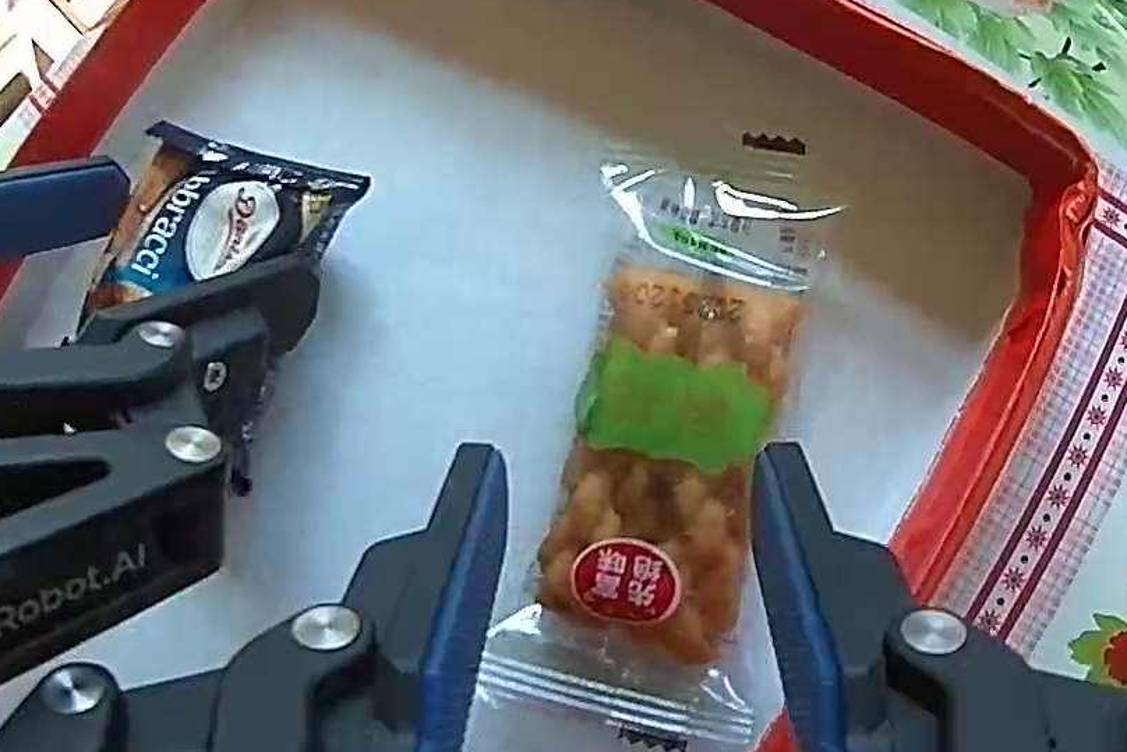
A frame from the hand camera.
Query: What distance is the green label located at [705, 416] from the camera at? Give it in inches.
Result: I'd say 5.4 in.
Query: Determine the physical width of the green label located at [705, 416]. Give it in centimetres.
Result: Around 1.6 cm, I'd say.
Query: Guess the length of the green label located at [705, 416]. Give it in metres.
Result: It measures roughly 0.031 m.
